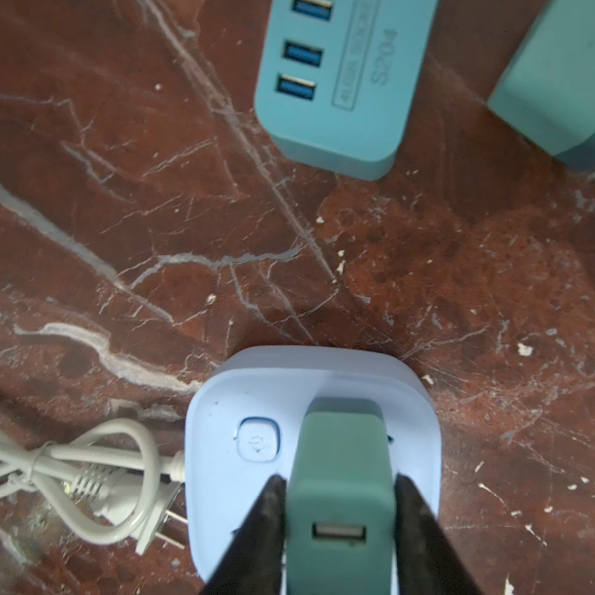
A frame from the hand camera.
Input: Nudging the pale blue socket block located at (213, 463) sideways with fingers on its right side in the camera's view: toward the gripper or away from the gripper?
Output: away from the gripper
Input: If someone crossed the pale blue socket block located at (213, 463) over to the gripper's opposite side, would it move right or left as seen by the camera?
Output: right
